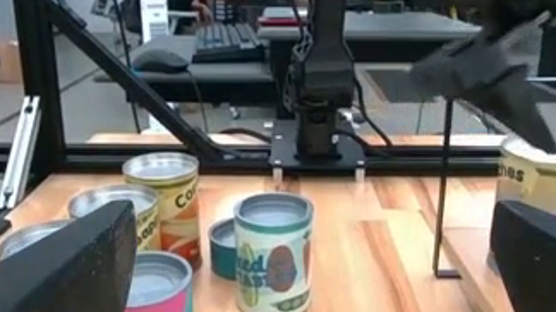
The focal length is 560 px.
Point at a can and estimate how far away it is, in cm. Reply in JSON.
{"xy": [271, 216], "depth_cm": 44.6}
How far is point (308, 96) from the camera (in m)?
0.706
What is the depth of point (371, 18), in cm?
126.9
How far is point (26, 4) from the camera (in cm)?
68.5
